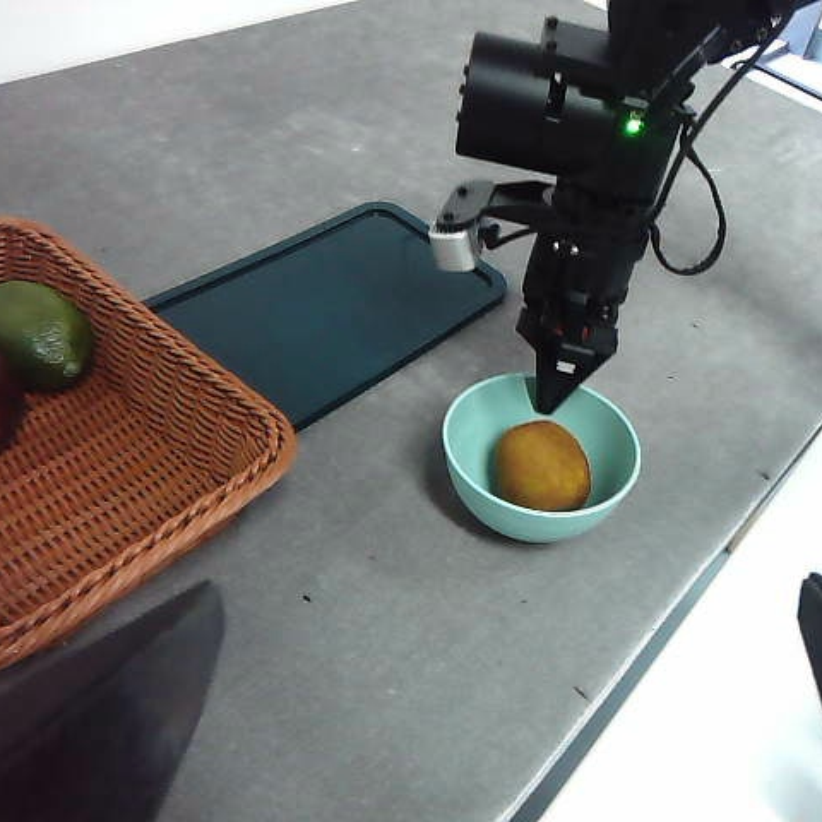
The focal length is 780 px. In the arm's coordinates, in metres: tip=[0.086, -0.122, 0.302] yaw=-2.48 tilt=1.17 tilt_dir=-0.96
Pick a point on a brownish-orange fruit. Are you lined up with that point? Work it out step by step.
Brownish-orange fruit: pixel (540, 463)
Where the gripper would land if lowered vertically: below the image
Offset right in the image: about 0.042 m
Offset up in the image: about 0.245 m
Image right, in the arm's axes = (cos(yaw), sin(yaw)) = (cos(-2.48), sin(-2.48)) = (-0.789, -0.614)
Image up, in the arm's axes = (-sin(yaw), cos(yaw)) = (0.614, -0.789)
Move = offset right * image right + offset up * image up = 0.042 * (-0.789, -0.614) + 0.245 * (0.614, -0.789) = (0.117, -0.219) m
Target = tip + move = (0.086, -0.122) + (0.117, -0.219) = (0.203, -0.341) m
Length of the move = sqrt(0.117^2 + (-0.219)^2) = 0.248 m
Lined up (within 0.02 m)? 0.248 >= 0.02, so no
